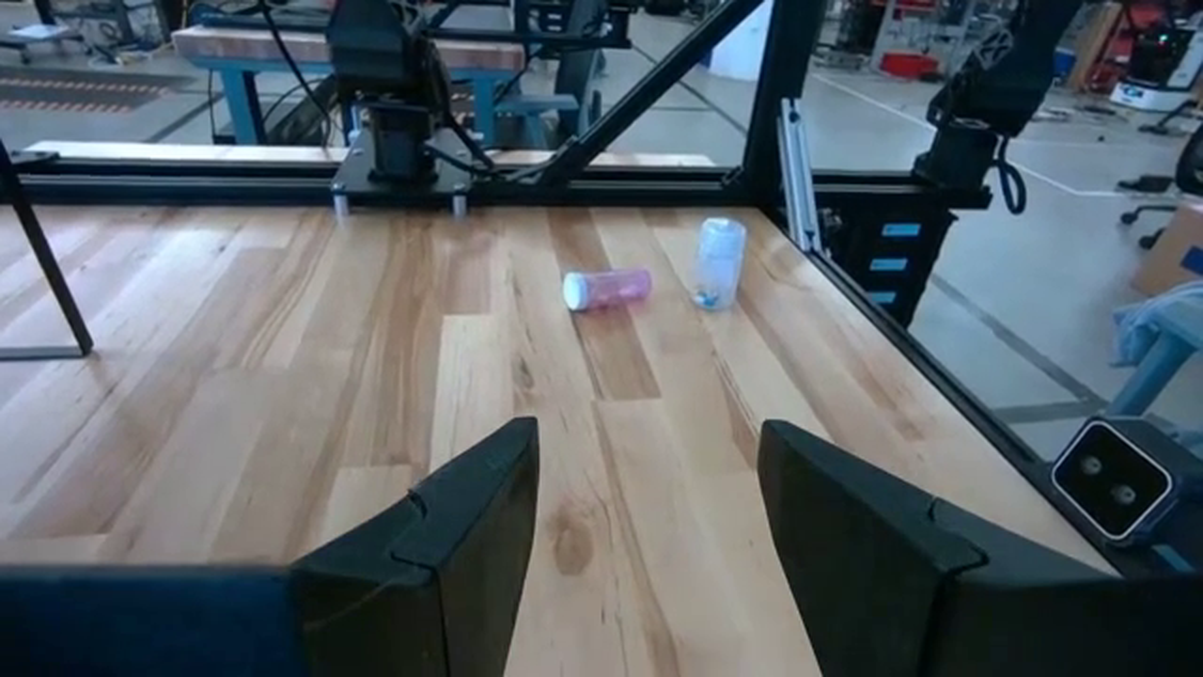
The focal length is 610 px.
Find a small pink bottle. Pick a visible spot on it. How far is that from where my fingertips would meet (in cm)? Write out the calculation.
Where the fingertips would meet: pixel (662, 450), depth ≈ 11.0 cm
Small pink bottle: pixel (594, 290), depth ≈ 43.6 cm
Forward = object depth - fingertip depth = 43.6 - 11.0 = 32.6 cm
Right of the fingertips ≈ -1.8 cm
Down from the fingertips ≈ -5.7 cm
Distance = √(forward² + right² + down²) = √(32.6² + (-1.8)² + (-5.7)²) = 33.1 cm
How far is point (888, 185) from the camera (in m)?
0.672
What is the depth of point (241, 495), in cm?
28.0
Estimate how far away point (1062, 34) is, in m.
0.571
